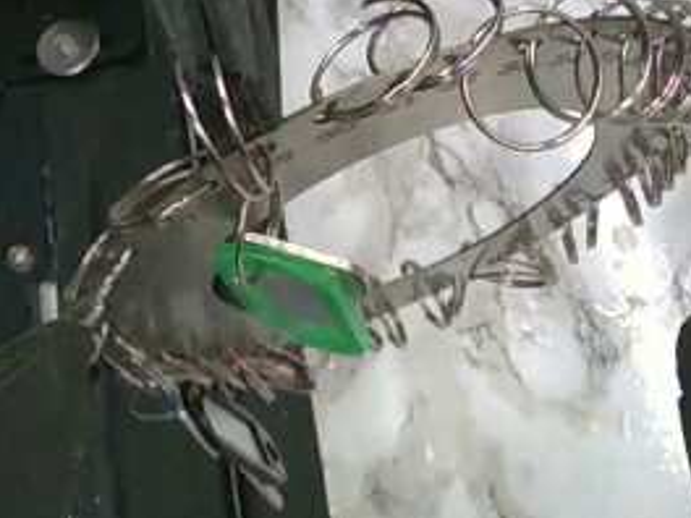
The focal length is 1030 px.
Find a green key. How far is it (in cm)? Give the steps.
Location: (289, 294)
Endpoints: (216, 266), (369, 319)
Span in the image = sqrt((369 - 216)^2 + (319 - 266)^2) = 162 px
Real span ≈ 2.8 cm
Depth = focal length * real span / span in the image = 1030 * 2.8 / 162 = 17.8 cm
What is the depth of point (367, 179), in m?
0.432
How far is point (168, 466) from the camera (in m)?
0.397
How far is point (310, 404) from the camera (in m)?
0.399
